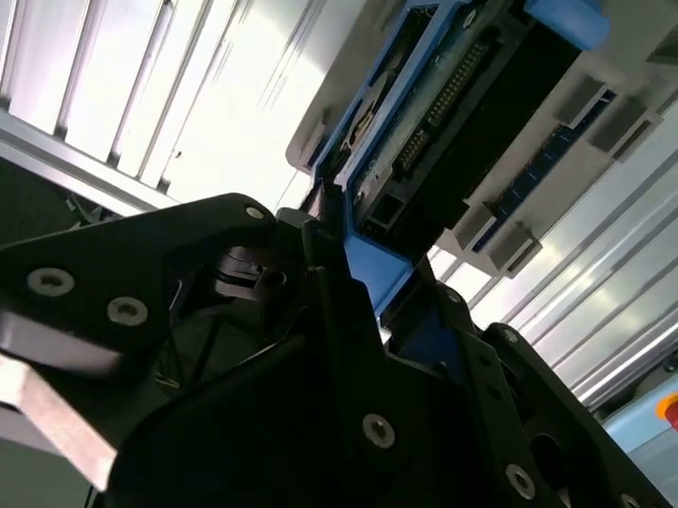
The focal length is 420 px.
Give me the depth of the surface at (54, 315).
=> approximately 0.060 meters
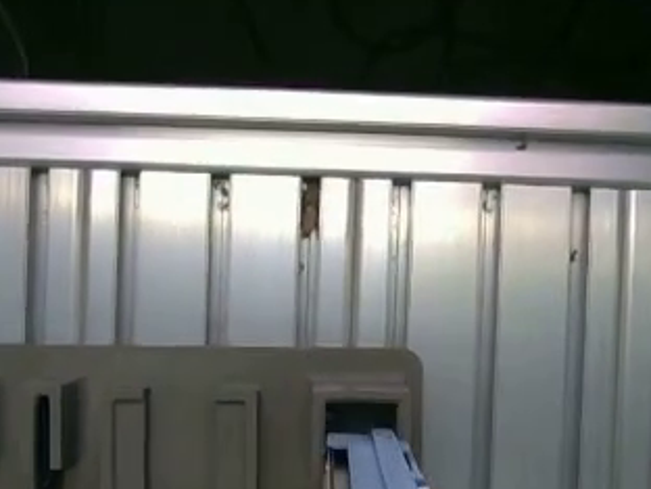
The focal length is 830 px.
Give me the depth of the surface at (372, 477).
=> approximately 0.196 meters
